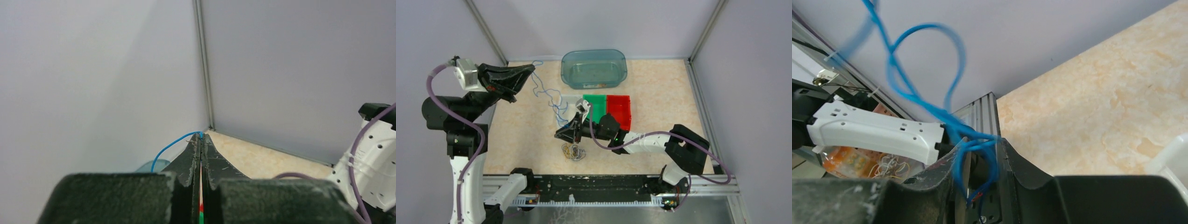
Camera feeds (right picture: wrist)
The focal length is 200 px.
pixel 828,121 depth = 30.2 centimeters
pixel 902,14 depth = 50.3 centimeters
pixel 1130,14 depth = 53.0 centimeters
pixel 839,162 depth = 62.3 centimeters
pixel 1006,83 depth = 64.8 centimeters
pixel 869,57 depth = 56.5 centimeters
